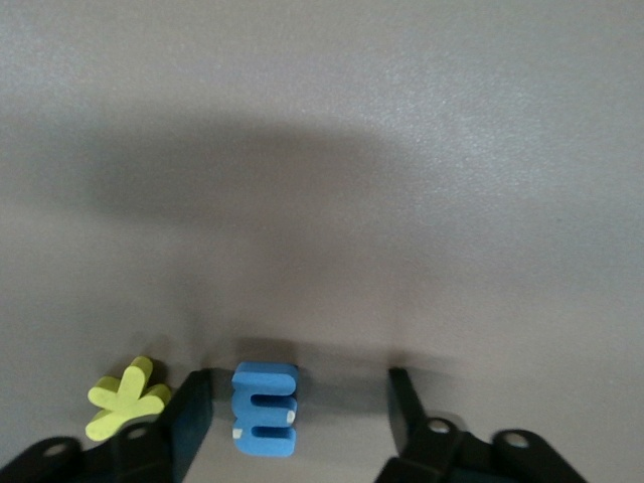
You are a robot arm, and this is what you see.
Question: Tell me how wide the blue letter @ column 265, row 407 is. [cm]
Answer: 2.5

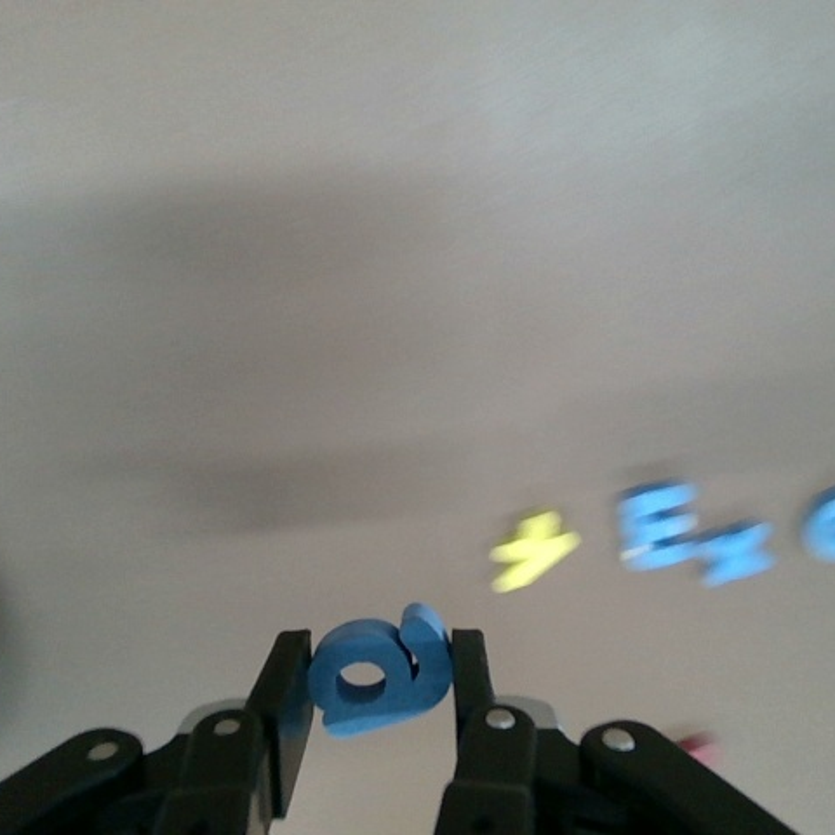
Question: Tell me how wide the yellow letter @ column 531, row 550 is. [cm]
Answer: 2.1

